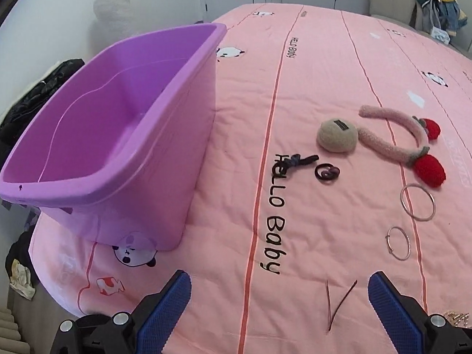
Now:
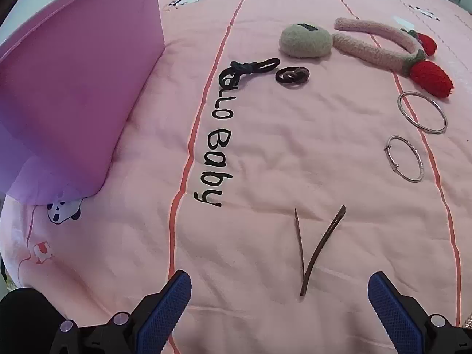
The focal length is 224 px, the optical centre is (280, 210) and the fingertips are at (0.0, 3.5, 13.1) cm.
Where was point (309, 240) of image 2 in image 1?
[334, 299]
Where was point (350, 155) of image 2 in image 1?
[362, 242]
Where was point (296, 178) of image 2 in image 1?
[327, 257]
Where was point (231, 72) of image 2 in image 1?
[281, 165]
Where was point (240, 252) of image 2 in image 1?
[292, 303]
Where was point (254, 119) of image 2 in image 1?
[300, 210]
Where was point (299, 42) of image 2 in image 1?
[334, 141]
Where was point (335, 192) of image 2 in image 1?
[351, 268]
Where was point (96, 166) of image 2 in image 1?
[172, 225]
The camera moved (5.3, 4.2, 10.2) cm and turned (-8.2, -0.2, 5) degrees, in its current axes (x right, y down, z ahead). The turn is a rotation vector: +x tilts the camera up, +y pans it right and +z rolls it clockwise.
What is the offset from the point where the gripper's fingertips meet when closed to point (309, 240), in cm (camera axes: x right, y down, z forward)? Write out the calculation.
Match in image 1: (334, 299)
Lens distortion: too large to triangulate
Estimated depth ~ 16.4 cm
Right of the camera = (x - centre x) * depth / focal length = (309 - 280) * 16.4 / 224 = 2.1 cm
Down from the camera = (y - centre y) * depth / focal length = (240 - 210) * 16.4 / 224 = 2.2 cm
Offset = (right, down, depth) - fingertips = (2.1, 2.2, 16.4) - (0.0, 3.5, 13.1) = (2.1, -1.3, 3.3) cm
Would the fingertips close on that exact spot? no
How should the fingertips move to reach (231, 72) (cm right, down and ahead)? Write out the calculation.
Match in image 1: (281, 165)
Lens distortion: too large to triangulate
Estimated depth ~ 21.9 cm
Right of the camera ~ -5.7 cm
Down from the camera ~ -15.9 cm
Offset = (right, down, depth) - fingertips = (-5.7, -15.9, 21.9) - (0.0, 3.5, 13.1) = (-5.7, -19.4, 8.8) cm
Would the fingertips close on that exact spot? no
